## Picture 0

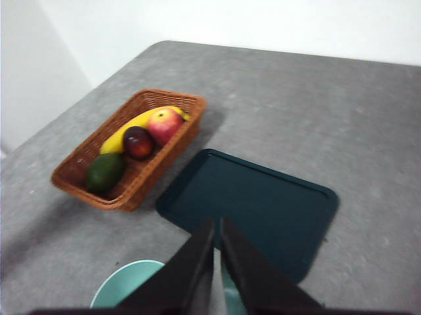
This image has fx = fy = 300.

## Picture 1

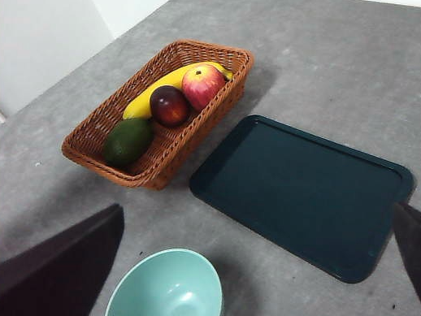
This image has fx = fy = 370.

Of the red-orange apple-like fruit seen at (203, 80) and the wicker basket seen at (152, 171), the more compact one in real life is the red-orange apple-like fruit.
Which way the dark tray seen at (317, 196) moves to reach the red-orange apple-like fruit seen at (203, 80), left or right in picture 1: left.
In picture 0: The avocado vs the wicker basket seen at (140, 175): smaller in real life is the avocado.
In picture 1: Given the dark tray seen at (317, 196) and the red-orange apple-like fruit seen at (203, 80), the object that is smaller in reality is the red-orange apple-like fruit.
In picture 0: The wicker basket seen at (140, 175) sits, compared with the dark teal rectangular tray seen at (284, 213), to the left in the photo.
